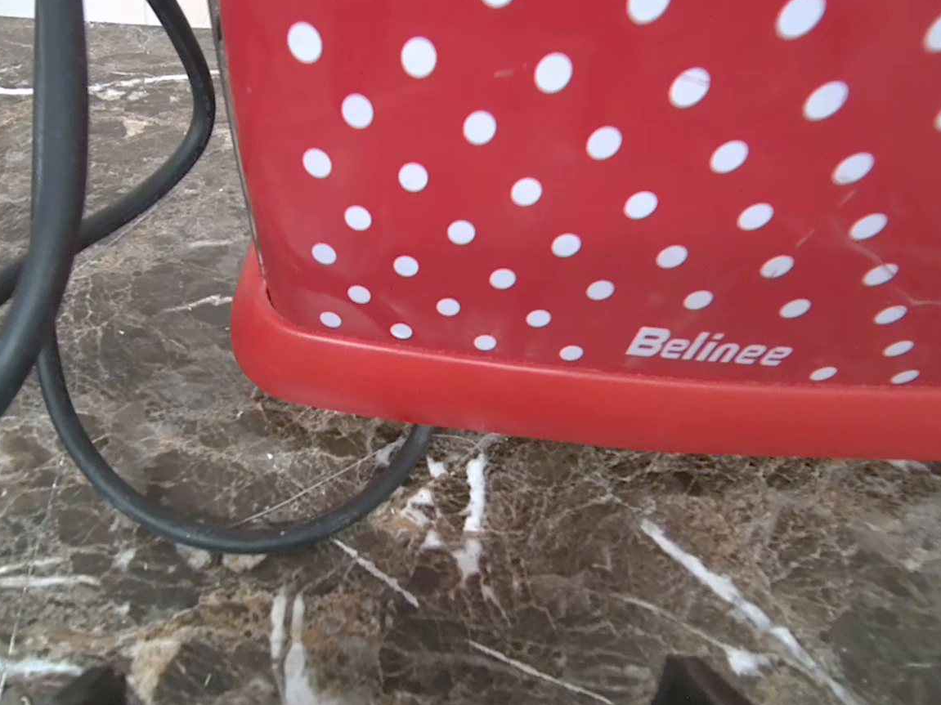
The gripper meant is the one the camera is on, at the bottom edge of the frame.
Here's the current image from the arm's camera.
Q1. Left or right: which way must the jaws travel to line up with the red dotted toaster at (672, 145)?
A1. right

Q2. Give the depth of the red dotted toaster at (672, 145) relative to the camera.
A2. approximately 4.1 inches

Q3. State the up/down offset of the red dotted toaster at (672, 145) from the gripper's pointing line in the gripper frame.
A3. up: 3.1 inches

